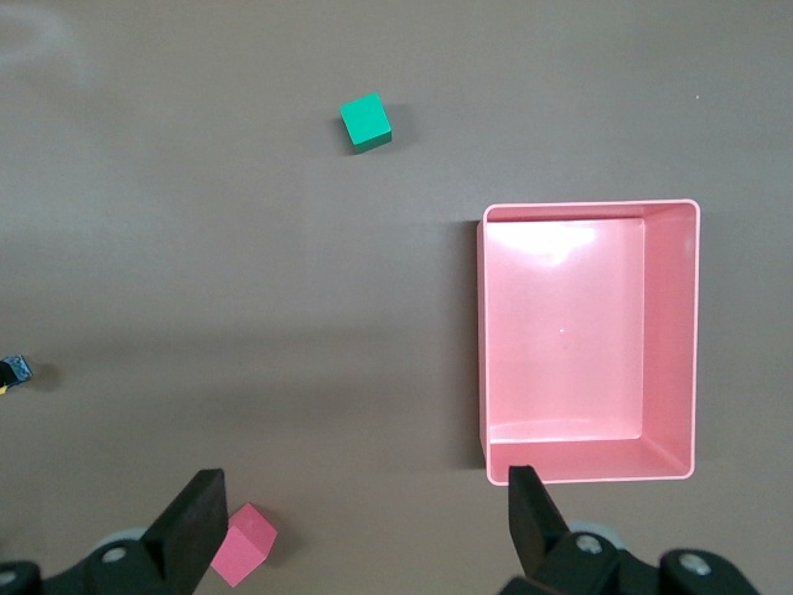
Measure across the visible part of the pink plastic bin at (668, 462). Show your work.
Actual size ~ 25.3 cm
Opposite edges: (478, 344), (696, 341)
Apparent size = sqrt((696 - 478)**2 + (344 - 341)**2) = 218 px
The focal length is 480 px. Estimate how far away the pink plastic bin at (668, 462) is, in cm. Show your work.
Depth = focal length * actual size / apparent size = 480 * 25.3 / 218 = 55.7 cm
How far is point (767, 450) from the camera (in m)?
0.650
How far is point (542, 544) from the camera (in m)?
0.114
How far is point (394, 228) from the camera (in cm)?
62.9
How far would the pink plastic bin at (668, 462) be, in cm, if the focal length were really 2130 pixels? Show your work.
Depth = focal length * actual size / apparent size = 2130 * 25.3 / 218 = 247.2 cm
